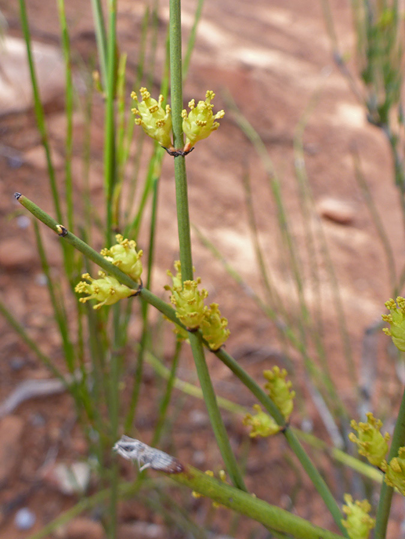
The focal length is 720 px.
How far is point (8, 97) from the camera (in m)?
0.49
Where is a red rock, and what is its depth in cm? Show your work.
Pixel: (336, 211)
Edge pixels: (317, 203), (354, 217)
Size in the image = √((354 - 317)² + (217 - 203)²) = 40 px
Physical size ≈ 3.3 cm
Distance from the camera = focal length × physical size / size in the image = 720 × 3.3 / 40 = 59.4 cm
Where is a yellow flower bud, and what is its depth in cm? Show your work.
Pixel: (187, 299)
Edge pixels: (174, 263), (197, 327)
Size in the image = √((197 - 174)² + (327 - 263)²) = 68 px
Physical size ≈ 1.1 cm
Distance from the camera = focal length × physical size / size in the image = 720 × 1.1 / 68 = 11.6 cm
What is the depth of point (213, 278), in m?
0.47
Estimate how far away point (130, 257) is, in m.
0.12
